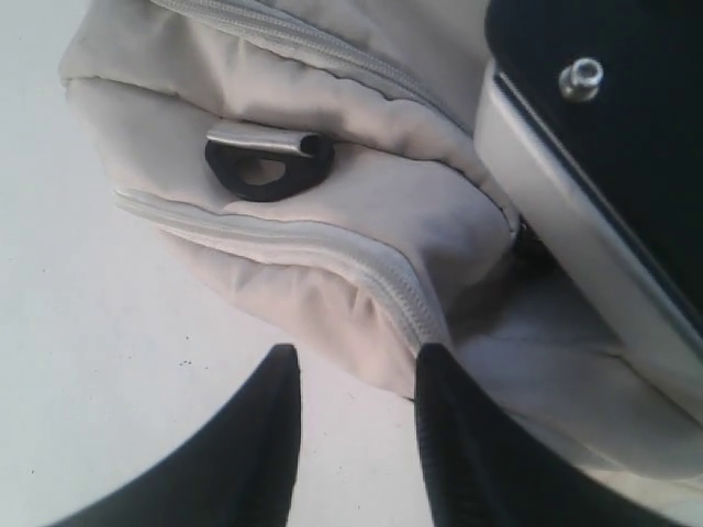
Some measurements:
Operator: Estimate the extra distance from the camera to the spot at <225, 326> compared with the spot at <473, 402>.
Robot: about 27.0 cm
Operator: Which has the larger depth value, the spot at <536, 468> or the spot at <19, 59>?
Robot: the spot at <19, 59>
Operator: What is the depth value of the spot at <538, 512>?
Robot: about 6.1 cm
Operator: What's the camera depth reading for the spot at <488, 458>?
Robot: about 7.4 cm
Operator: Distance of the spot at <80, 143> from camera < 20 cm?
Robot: nope
